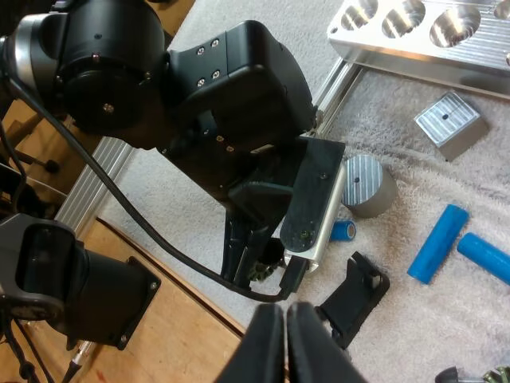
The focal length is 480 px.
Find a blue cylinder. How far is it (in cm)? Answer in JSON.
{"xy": [472, 246], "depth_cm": 36.3}
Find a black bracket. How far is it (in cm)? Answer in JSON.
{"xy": [360, 293], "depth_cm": 40.5}
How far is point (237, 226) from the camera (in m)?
0.385
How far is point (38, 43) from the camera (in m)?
0.264
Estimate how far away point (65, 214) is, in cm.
75.9
